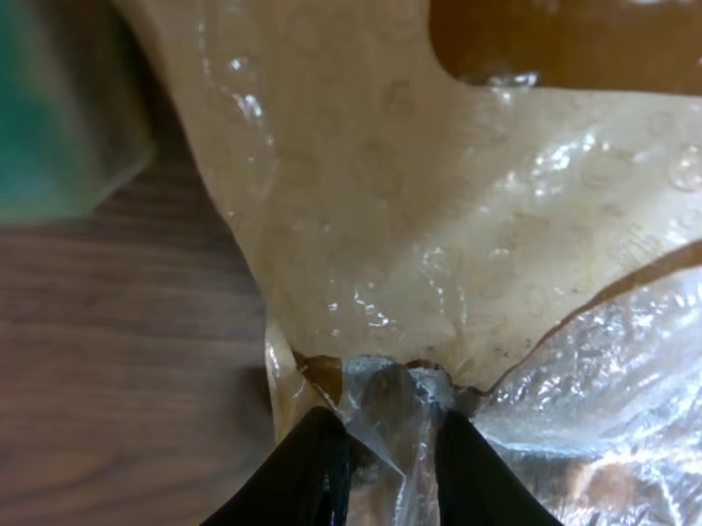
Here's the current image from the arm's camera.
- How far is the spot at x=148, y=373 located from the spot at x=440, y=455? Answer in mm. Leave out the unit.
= 70
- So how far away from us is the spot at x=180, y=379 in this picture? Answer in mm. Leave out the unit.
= 115
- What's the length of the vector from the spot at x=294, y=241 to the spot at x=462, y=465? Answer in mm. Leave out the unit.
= 51
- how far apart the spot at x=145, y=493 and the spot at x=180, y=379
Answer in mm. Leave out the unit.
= 49
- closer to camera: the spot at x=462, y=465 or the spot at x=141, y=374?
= spot at x=462, y=465
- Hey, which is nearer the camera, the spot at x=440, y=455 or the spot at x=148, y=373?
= spot at x=440, y=455
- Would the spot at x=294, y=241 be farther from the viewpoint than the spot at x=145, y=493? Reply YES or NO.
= NO
